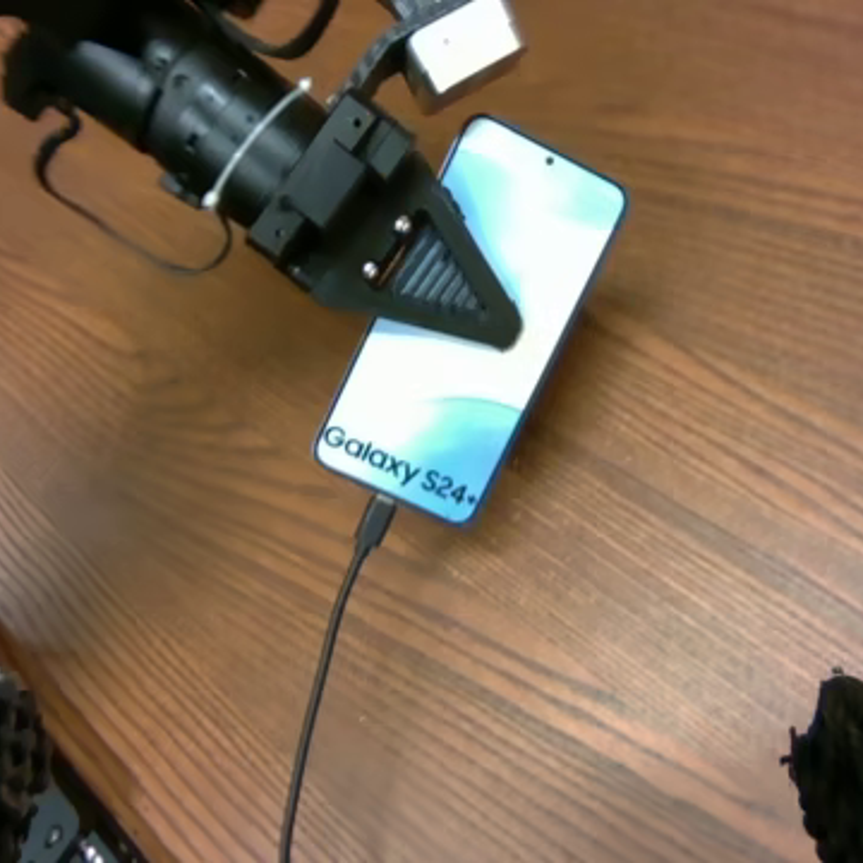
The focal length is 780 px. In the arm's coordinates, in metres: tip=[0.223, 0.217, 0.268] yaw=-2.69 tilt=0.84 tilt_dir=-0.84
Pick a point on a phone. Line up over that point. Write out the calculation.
Phone: at (435, 396)
Where the gripper would land: (625, 725)
Error right in the image ≈ -0.064 m
Error up in the image ≈ 0.132 m
Image right, in the arm's axes = (cos(yaw), sin(yaw)) = (cos(-2.69), sin(-2.69)) = (-0.900, -0.436)
Image up, in the arm's axes = (-sin(yaw), cos(yaw)) = (0.436, -0.900)
Move = error right · image right + error up · image up = -0.064 · (-0.900, -0.436) + 0.132 · (0.436, -0.900) = (0.115, -0.091) m
New position = tip + move = (0.223, 0.217) + (0.115, -0.091) = (0.338, 0.126) m
Distance to move = √(0.115² + (-0.091)²) = 0.147 m
Lined up before moving (within 0.02 m)? 0.147 ≥ 0.02, so no
